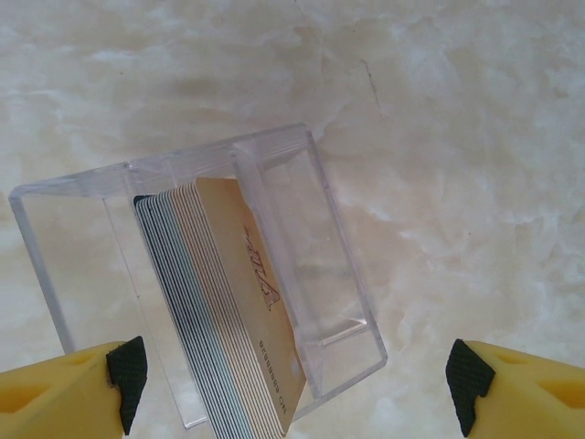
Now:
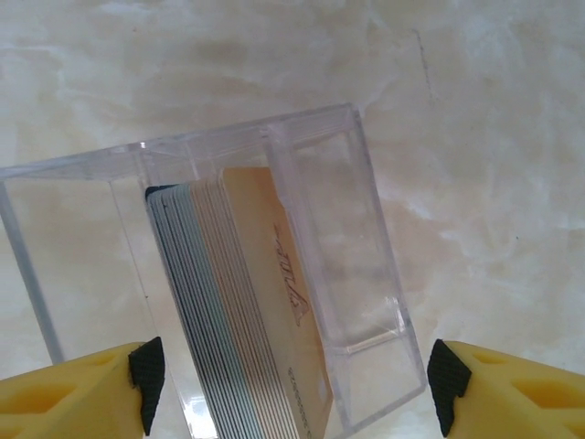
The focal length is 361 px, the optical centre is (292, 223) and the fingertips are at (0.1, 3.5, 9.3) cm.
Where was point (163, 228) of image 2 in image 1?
[149, 227]
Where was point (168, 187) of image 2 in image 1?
[152, 195]
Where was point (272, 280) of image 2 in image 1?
[243, 272]
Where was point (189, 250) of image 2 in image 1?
[172, 245]
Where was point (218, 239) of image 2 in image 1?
[194, 234]
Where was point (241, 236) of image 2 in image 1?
[214, 231]
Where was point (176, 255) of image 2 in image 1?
[161, 250]
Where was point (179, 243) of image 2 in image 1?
[163, 240]
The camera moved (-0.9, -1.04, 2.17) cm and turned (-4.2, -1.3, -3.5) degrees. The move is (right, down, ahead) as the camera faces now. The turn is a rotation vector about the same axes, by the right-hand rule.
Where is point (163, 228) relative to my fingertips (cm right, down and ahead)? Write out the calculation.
In image 1: (149, 227)
Lens distortion: small
Corrected for the turn = (149, 227) rotated by (4.2, 1.3, 3.5) degrees = (159, 192)
Parallax in y = 192 - 228 = -36 px
Pixels from centre = 192 - 223 = -31 px
Depth = (focal length * move down - pixels from centre * move ahead) / parallax = (361 * (-1.04) - (-31) * 2.17) / (-36) = (-375.44 - (-67.27)) / (-36) = -308.17 / (-36) = 8.6 cm
Right of the camera = (x - centre x) * depth / focal length = (163 - 292) * 8.6 / 361 = -3.1 cm
Down from the camera = (y - centre y) * depth / focal length = (228 - 223) * 8.6 / 361 = 0.1 cm
From the fingertips = (right, down, depth) - fingertips = (-3.1, 0.1, 8.6) - (0.1, 3.5, 9.3) = (-3.2, -3.4, -0.7) cm
Is that point where the fingertips would close? no
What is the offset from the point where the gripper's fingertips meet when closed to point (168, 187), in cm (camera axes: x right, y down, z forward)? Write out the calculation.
In image 1: (152, 195)
Lens distortion: small
Corrected for the turn = (152, 195) rotated by (4.2, 1.3, 3.5) degrees = (163, 160)
Parallax in y = 160 - 187 = -27 px
Pixels from centre = 160 - 223 = -63 px
Depth = (focal length * move down - pixels from centre * move ahead) / parallax = (361 * (-1.04) - (-63) * 2.17) / (-27) = (-375.44 - (-136.71)) / (-27) = -238.73 / (-27) = 8.8 cm
Right of the camera = (x - centre x) * depth / focal length = (168 - 292) * 8.8 / 361 = -3.0 cm
Down from the camera = (y - centre y) * depth / focal length = (187 - 223) * 8.8 / 361 = -0.9 cm
From the fingertips = (right, down, depth) - fingertips = (-3.0, -0.9, 8.8) - (0.1, 3.5, 9.3) = (-3.1, -4.4, -0.5) cm
Is that point where the fingertips would close? no
